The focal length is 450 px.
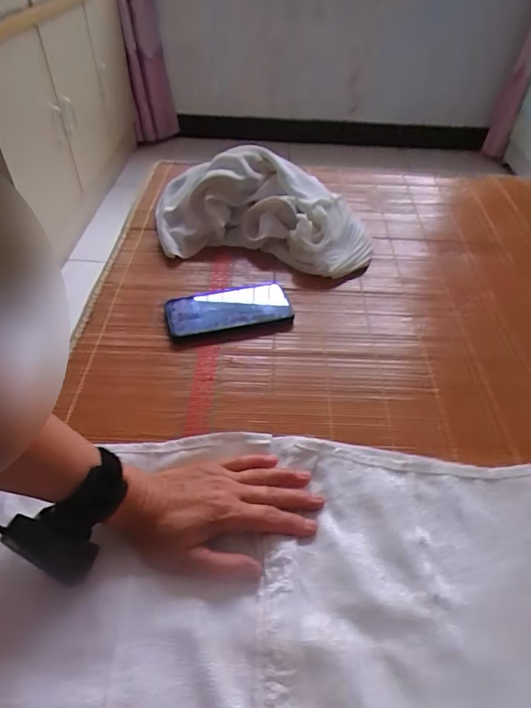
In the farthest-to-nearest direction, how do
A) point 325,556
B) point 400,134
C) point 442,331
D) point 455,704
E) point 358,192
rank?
point 400,134, point 358,192, point 442,331, point 325,556, point 455,704

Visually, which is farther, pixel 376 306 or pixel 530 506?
pixel 376 306

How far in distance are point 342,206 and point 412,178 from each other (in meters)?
0.254

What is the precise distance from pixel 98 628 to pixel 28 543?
0.084 meters

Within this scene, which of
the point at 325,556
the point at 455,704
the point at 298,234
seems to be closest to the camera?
the point at 455,704

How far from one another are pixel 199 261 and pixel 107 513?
419 millimetres

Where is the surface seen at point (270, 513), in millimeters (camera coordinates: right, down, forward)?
(4, 139, 393)

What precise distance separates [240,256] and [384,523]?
17.69 inches

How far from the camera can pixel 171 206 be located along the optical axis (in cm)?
73.0

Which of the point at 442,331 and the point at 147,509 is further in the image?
the point at 442,331

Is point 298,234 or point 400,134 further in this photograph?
point 400,134

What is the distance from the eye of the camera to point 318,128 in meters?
2.103

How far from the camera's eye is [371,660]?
1.092 ft

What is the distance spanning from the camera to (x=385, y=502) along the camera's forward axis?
0.417m

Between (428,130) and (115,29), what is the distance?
1.589 meters

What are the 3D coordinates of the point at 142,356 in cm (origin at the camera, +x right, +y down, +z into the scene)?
(-15.0, 0.3, 55.0)

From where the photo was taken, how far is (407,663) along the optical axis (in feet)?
1.090

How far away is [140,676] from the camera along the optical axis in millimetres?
320

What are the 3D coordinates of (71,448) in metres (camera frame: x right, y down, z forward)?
(-0.154, 0.075, 0.359)

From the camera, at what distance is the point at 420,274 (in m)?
0.699

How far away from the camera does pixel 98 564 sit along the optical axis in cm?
36.9

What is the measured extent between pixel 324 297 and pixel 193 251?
222 millimetres

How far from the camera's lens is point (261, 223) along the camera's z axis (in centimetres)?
73.5
